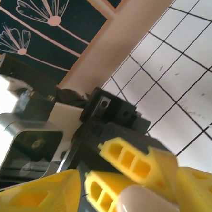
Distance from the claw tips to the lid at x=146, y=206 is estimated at 16 mm.
